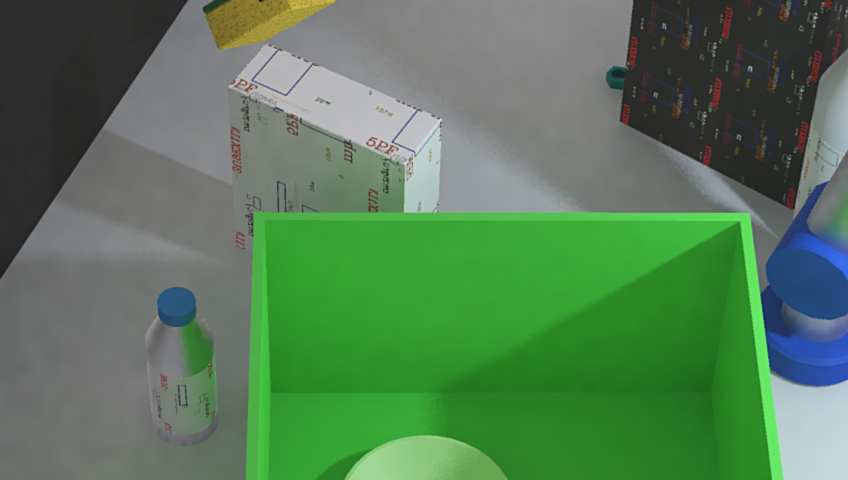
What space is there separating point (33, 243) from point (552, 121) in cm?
47.8

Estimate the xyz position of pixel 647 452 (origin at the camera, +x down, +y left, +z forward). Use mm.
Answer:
(173, -182, 2181)

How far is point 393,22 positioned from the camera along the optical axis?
98.41 inches

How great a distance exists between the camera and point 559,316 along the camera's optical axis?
214.2 cm

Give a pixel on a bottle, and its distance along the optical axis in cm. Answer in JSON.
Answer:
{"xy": [181, 370], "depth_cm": 210.3}

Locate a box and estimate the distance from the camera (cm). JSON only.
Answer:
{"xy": [324, 144], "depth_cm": 215.2}

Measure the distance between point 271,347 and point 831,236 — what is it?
1.496 feet

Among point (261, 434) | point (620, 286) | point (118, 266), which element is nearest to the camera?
point (261, 434)

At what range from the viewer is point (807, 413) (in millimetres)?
2214

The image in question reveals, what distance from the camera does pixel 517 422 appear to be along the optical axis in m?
2.198

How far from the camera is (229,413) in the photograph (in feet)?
7.221

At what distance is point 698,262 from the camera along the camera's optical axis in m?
2.094

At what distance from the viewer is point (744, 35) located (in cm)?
225.2

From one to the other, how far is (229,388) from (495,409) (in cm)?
22.0

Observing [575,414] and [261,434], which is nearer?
[261,434]

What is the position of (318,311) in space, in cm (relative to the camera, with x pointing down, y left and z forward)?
(5.7, 8.4, 213.2)

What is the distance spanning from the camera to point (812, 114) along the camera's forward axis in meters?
2.268

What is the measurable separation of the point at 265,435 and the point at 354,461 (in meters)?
0.117

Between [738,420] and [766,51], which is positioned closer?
[738,420]
